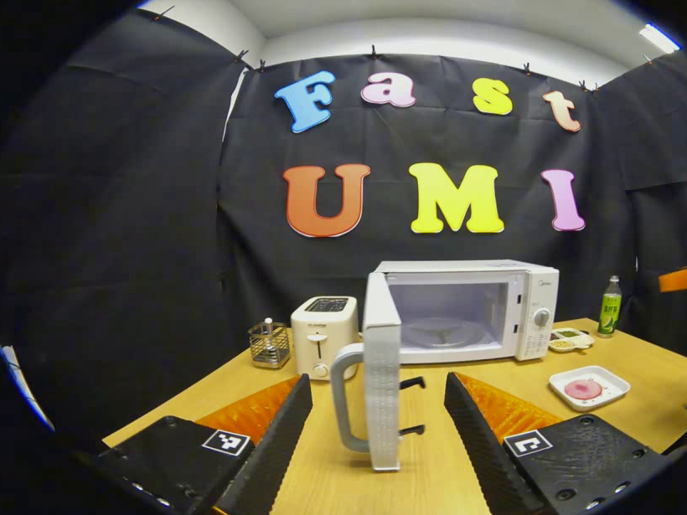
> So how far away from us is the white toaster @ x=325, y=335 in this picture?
~48.9cm
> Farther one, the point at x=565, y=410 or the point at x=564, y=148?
the point at x=564, y=148
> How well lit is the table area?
Brightly and evenly lit.
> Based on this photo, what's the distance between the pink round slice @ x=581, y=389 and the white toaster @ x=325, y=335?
~51.5cm
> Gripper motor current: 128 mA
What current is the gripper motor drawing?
128 mA
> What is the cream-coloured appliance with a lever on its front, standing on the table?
It is a toaster.
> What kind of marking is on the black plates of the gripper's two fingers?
Each one has a square black-and-white marker, like a small coded tag.
